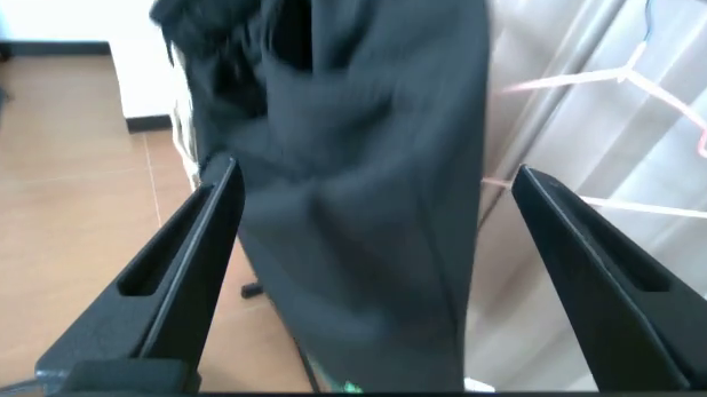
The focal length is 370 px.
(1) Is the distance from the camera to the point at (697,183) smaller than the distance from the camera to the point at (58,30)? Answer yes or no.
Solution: Yes.
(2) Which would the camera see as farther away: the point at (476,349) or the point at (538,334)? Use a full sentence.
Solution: Between the point at (476,349) and the point at (538,334), the more distant from the lens is the point at (476,349).
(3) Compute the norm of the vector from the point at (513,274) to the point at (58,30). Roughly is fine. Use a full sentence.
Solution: The point at (58,30) lies at a distance from the point at (513,274) of about 2.38 meters.
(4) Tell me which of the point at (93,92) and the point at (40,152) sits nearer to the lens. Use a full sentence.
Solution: Comparing the point at (93,92) and the point at (40,152), the smaller distance from the camera belongs to the point at (40,152).
